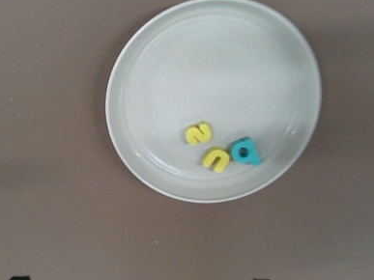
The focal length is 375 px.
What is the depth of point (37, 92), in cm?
35.9
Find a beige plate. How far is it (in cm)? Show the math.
Position in the image: (177, 44)
Endpoints: (105, 100), (321, 100)
Size in pixels = 321 - 105 = 216 px
True size ≈ 19.8 cm
Depth = focal length · true size / size in pixels = 375 · 19.8 / 216 = 34.4 cm
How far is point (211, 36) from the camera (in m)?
0.334
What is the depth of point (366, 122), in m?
0.383
